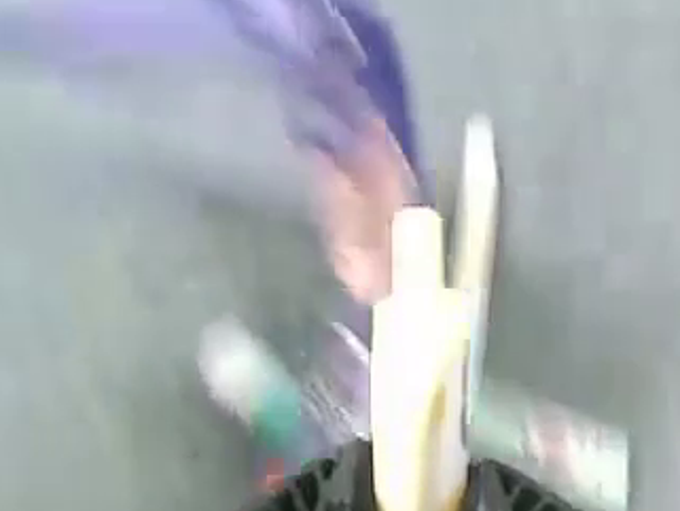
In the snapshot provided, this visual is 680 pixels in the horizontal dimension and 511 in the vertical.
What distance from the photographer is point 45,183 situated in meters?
0.381

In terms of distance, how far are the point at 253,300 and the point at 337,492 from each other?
0.240 m

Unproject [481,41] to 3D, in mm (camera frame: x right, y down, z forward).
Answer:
(61, -92, 414)

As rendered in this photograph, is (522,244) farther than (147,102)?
No

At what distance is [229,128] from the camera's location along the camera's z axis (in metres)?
0.393

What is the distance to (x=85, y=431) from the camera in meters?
0.327

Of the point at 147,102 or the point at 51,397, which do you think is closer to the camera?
the point at 51,397

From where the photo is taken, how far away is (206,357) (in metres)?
0.341

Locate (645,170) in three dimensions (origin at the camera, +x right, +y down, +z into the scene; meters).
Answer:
(0.123, -0.035, 0.377)

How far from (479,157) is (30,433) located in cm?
19.1

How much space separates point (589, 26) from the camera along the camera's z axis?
418mm

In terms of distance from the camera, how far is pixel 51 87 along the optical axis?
1.328 feet

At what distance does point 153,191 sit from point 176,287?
43mm

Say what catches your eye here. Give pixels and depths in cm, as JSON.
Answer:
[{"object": "cream pen", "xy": [414, 342], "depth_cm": 11.4}]

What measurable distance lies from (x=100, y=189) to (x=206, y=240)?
46 millimetres

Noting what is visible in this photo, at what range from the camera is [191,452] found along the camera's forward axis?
32.2cm

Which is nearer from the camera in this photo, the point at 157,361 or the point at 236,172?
the point at 157,361

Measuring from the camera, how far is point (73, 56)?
16.27 inches
